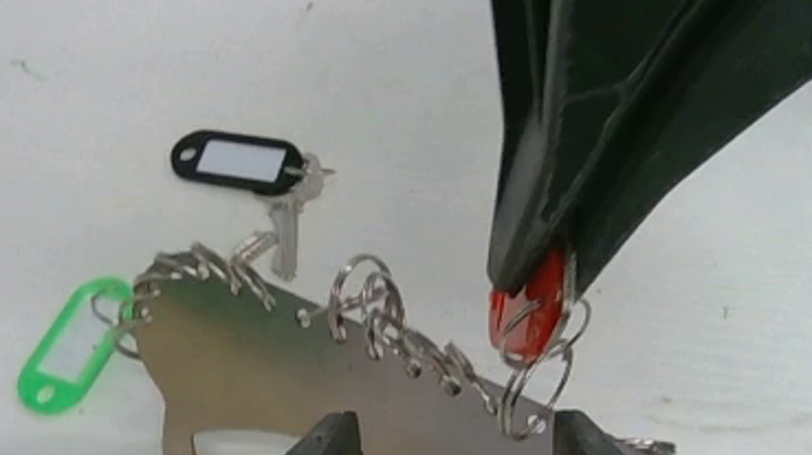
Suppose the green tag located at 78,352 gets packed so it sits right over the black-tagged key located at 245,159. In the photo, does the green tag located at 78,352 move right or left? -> Right.
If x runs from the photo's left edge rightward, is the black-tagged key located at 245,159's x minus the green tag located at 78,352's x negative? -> No.
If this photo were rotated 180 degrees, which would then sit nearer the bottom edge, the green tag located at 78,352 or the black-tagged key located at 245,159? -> The black-tagged key.
